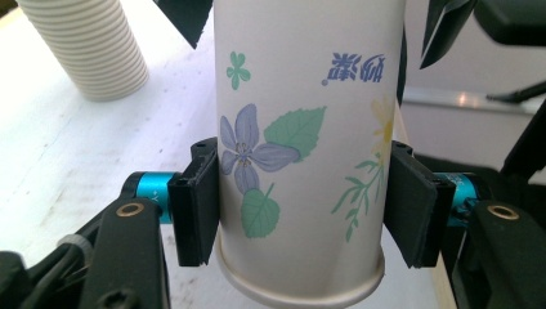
| the cup at (303, 129) camera distance (cm) | 6 |
| the spot at pixel (316, 86) camera distance (cm) | 6 |
| the spot at pixel (477, 61) camera distance (cm) | 129 |
